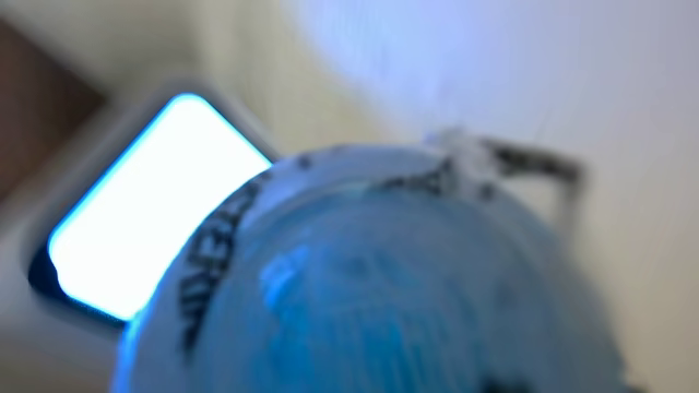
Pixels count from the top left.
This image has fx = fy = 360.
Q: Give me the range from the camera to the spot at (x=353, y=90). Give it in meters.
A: The depth is 0.165 m.
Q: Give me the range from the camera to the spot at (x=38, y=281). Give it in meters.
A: The depth is 0.095 m.
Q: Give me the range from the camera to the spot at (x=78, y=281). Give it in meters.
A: The depth is 0.101 m.
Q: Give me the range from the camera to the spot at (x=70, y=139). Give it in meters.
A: The depth is 0.166 m.
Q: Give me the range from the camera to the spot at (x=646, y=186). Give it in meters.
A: The depth is 0.188 m.
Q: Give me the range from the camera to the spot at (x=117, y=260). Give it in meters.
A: The depth is 0.108 m.
